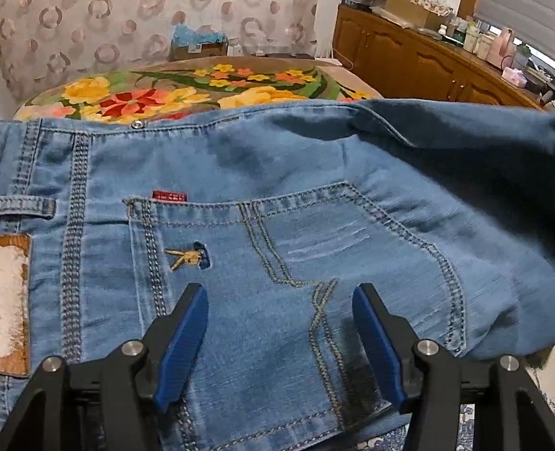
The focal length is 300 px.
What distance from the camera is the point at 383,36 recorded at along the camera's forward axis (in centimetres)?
141.1

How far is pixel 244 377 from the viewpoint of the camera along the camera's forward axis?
110 mm

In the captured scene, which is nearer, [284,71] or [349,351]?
[349,351]

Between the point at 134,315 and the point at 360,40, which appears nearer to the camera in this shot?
the point at 134,315

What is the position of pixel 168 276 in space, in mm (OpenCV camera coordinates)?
(-54, 26, 139)

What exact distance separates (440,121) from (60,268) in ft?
0.900

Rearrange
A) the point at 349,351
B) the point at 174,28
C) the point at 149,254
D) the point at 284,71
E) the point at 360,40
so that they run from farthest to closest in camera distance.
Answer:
1. the point at 360,40
2. the point at 174,28
3. the point at 284,71
4. the point at 149,254
5. the point at 349,351

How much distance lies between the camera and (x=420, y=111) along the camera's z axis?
0.209 m

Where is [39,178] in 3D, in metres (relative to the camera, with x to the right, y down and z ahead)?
(-0.143, -0.026, 0.133)

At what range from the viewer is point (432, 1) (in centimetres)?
126.4

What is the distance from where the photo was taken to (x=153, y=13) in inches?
51.27

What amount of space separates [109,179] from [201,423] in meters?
0.143

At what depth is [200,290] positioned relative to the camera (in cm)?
11.1

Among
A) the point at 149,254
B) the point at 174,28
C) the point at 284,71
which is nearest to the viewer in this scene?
the point at 149,254

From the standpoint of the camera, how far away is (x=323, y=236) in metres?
0.175

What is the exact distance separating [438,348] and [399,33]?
1.767 metres

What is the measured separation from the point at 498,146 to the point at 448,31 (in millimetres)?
1673

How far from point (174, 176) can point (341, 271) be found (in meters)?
0.116

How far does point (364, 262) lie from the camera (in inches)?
6.37

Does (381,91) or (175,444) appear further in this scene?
(381,91)

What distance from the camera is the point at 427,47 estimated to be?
116.3cm

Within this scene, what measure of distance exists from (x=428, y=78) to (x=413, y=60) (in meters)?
0.147

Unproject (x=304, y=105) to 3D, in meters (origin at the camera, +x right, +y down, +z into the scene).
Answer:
(0.021, -0.094, 0.219)
